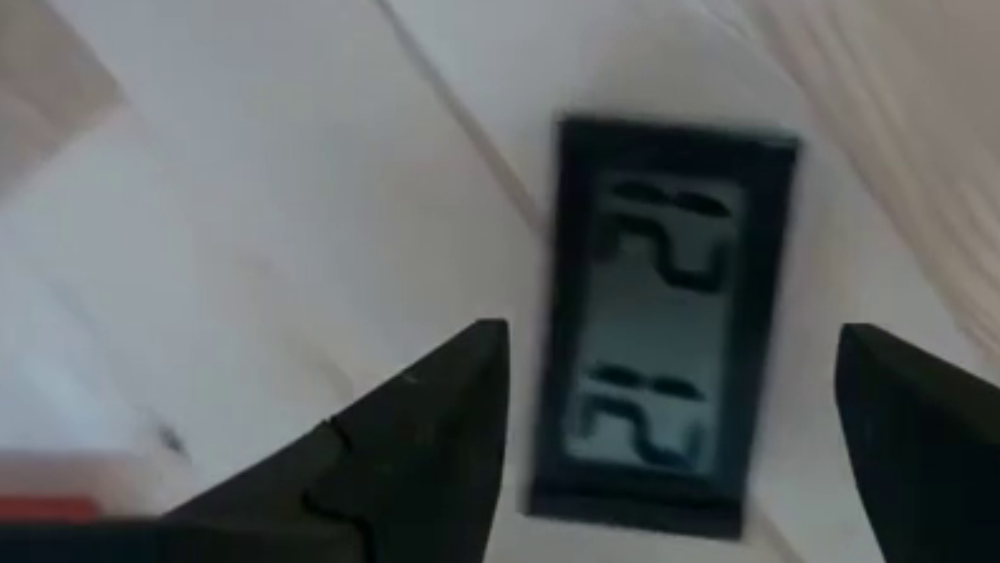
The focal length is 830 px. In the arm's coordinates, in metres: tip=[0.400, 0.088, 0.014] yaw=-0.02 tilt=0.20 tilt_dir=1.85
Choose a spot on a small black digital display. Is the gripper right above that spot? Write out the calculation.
Small black digital display: pixel (660, 352)
Going straight down, the gripper lands at: (675, 331)
Error right in the image ≈ -0.003 m
Error up in the image ≈ -0.003 m
Image right, in the arm's axes = (cos(yaw), sin(yaw)) = (cos(-0.02), sin(-0.02)) = (1.000, -0.020)
Image up, in the arm's axes = (-sin(yaw), cos(yaw)) = (0.020, 1.000)
Move = error right × image right + error up × image up = -0.003 × (1.000, -0.020) + (-0.003) × (0.020, 1.000) = (-0.003, -0.003) m
Target = tip + move = (0.400, 0.088) + (-0.003, -0.003) = (0.397, 0.085) m
Distance to move = √((-0.003)² + (-0.003)²) = 0.004 m
Lined up (within 0.02 m)? 0.004 < 0.02, so yes
